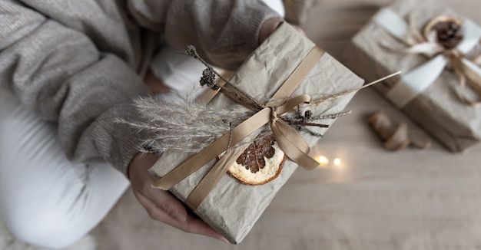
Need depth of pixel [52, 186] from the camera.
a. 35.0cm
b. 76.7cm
b.
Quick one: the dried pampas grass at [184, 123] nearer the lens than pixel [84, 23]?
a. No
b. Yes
b.
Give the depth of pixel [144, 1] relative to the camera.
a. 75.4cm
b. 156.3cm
a.
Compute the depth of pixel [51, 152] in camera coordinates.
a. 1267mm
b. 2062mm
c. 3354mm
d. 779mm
d.
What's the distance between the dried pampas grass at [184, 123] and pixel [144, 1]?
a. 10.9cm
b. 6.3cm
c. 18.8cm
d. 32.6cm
d.
